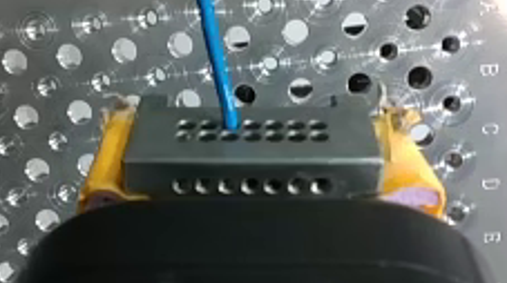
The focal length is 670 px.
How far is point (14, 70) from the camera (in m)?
0.242
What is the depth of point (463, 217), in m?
0.241
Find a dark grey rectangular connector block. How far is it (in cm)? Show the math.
Position in the image: (302, 150)
Opposite edges: (128, 148), (380, 148)
Size in pixels = 380 − 128 = 252 px
Actual size ≈ 4.3 cm
Depth = focal length × actual size / size in pixels = 670 × 4.3 / 252 = 11.4 cm
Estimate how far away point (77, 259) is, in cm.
7.9
